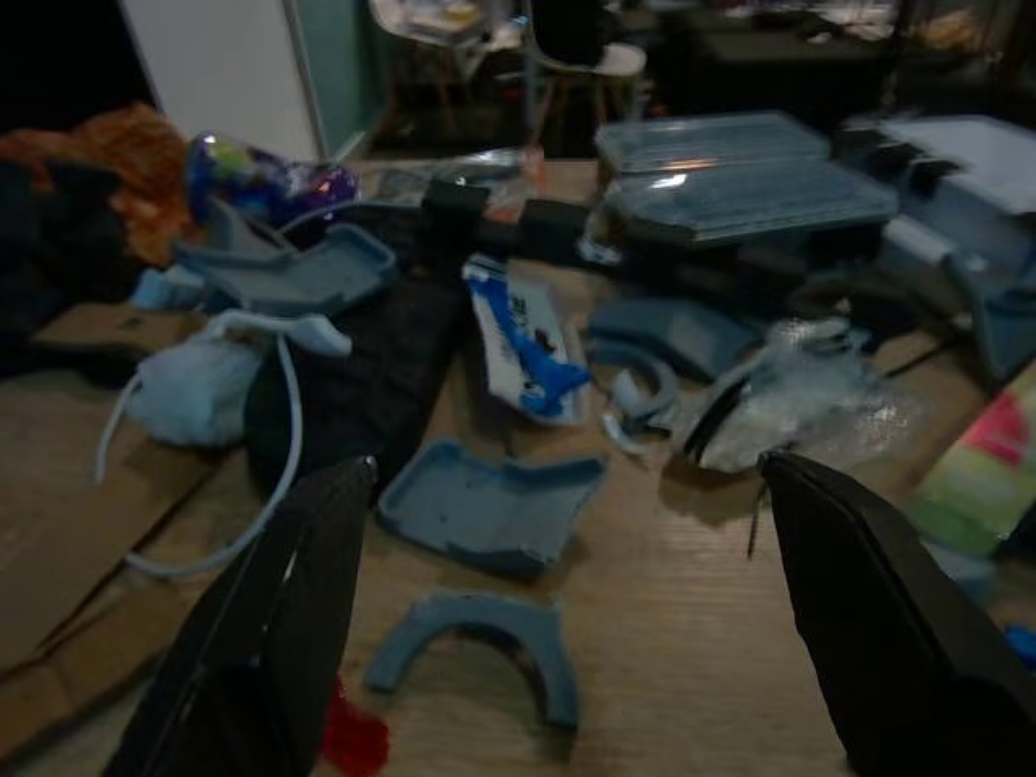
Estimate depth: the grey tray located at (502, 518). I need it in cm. 24.8 cm
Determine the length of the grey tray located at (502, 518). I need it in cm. 7.3 cm
